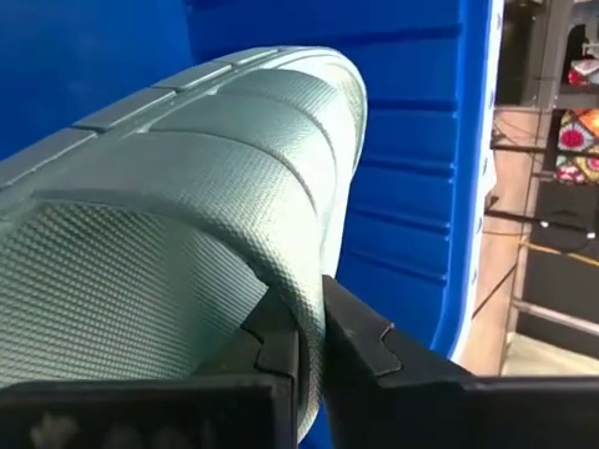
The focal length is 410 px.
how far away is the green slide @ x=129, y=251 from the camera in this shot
~4.0in
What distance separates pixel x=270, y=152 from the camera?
~3.7in
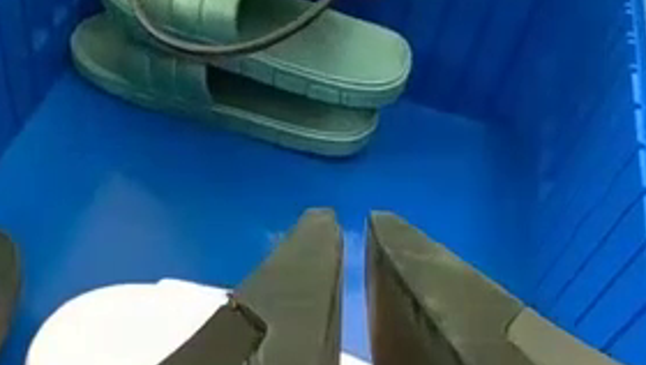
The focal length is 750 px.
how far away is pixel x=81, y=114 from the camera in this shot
~22.5in
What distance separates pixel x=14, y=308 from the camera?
~16.6in
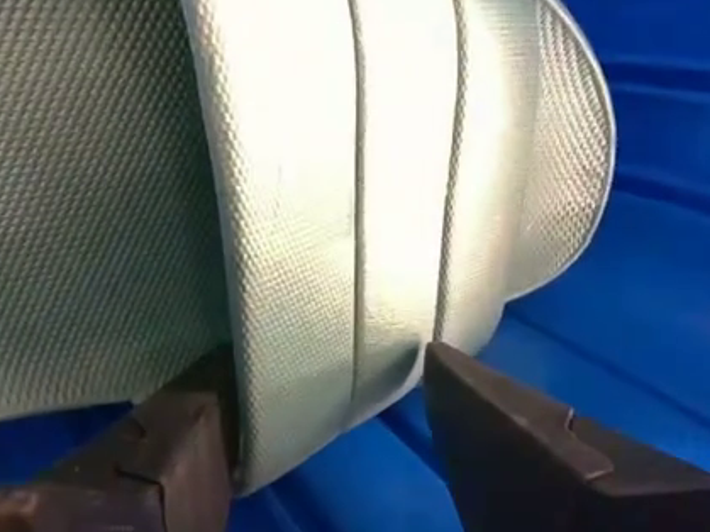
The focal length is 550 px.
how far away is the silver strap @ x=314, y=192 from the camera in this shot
~3.5in
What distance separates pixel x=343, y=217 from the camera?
~3.7in
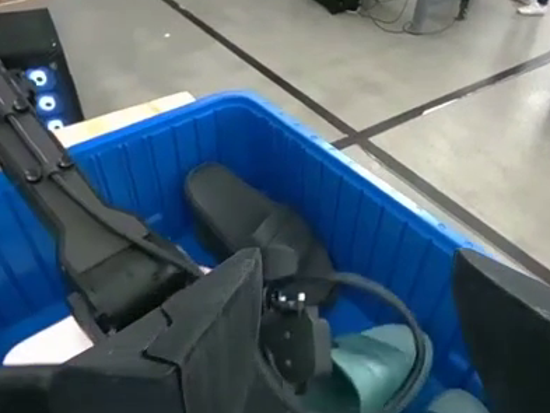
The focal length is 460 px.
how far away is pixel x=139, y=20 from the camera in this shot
~132.9in
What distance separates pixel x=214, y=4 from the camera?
~143.1in
